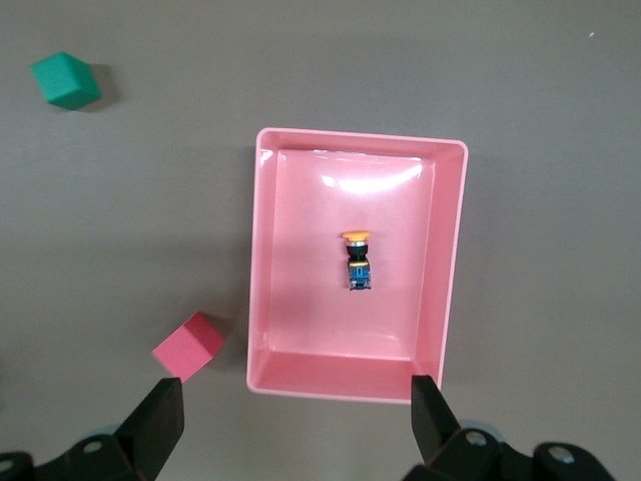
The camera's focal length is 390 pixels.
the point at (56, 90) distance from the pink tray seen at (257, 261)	33.5 centimeters.
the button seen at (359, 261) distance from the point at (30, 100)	50.6 centimeters.
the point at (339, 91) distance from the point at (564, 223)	36.2 centimeters.
